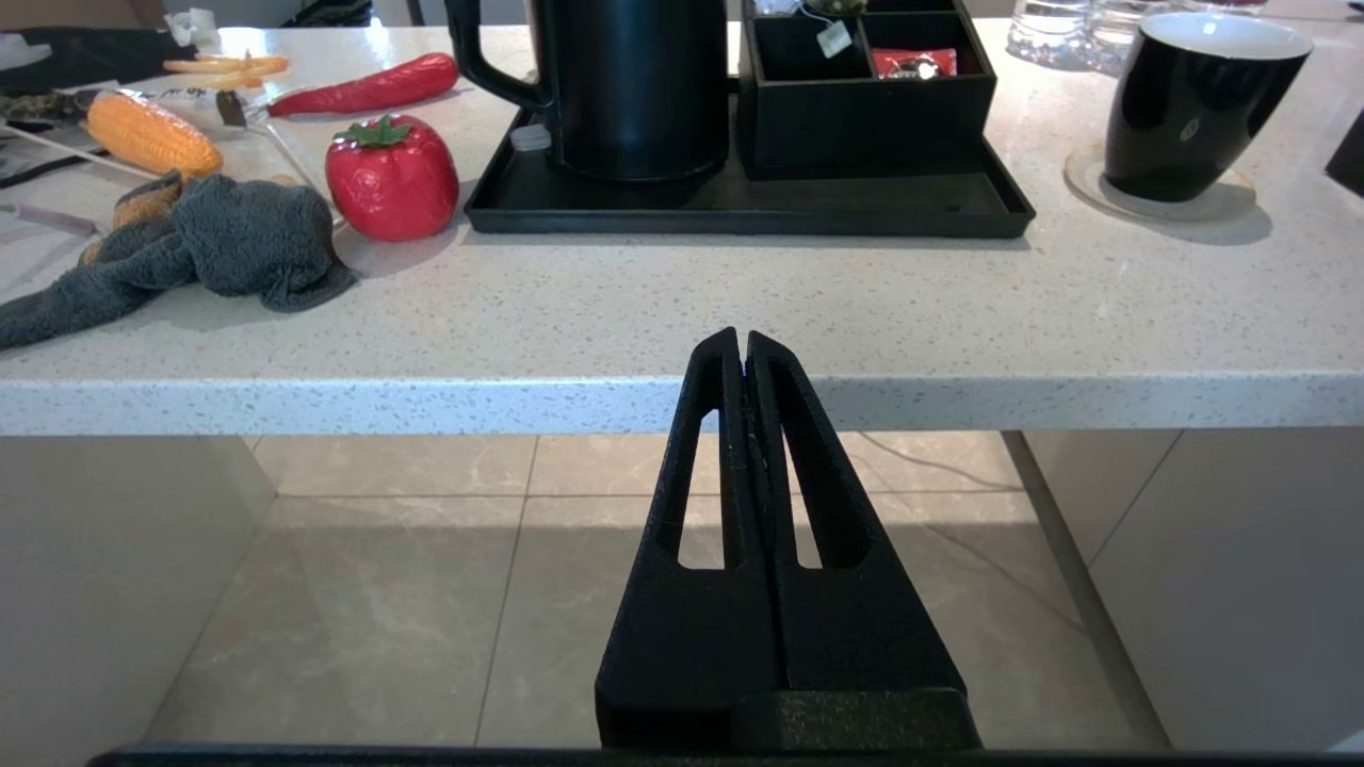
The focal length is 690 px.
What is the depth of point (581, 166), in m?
0.49
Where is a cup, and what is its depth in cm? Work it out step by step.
Position in the image: (1198, 102)
Edge pixels: (1119, 79), (1260, 129)
Size in the image = √((1260 - 1119)² + (129 - 79)²) = 150 px
Physical size ≈ 8.8 cm
Distance = focal length × physical size / size in the image = 690 × 8.8 / 150 = 40.5 cm
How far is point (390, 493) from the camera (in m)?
1.38
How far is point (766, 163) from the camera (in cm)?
49.7
